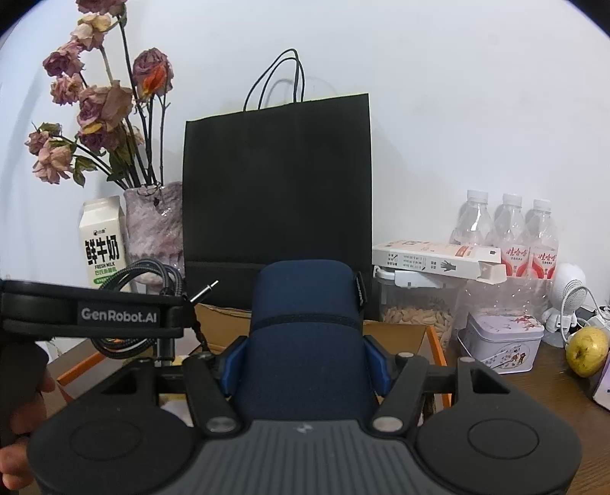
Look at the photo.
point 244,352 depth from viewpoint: 0.120 m.
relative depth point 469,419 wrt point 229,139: -0.267 m.
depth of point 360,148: 0.275 m.
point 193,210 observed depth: 0.353 m.
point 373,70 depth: 0.343 m.
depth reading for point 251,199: 0.330 m.
